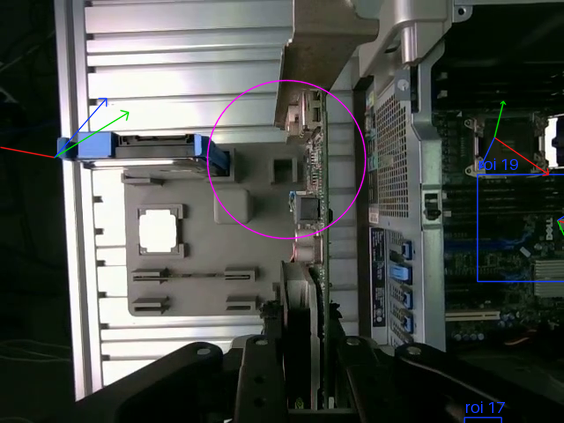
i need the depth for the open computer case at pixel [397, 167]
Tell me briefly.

Depth: 309mm.

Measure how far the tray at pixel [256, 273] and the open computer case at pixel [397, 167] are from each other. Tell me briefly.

Best guess: 202mm.

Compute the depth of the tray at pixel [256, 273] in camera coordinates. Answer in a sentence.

It's roughly 412mm from the lens.

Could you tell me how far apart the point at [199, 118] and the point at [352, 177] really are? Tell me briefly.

Around 201mm.

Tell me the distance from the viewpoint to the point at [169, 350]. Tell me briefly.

434mm from the camera.

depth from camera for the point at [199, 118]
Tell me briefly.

Estimated at 425mm.

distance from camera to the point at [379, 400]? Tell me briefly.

77mm, roughly.

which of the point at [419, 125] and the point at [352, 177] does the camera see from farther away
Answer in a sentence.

It would be the point at [352, 177].

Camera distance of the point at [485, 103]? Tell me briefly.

401mm.

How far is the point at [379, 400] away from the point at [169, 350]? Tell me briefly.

roughly 413mm

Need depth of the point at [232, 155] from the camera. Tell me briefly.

About 380mm.

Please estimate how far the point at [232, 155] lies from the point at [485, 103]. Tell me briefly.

Straight line: 299mm.

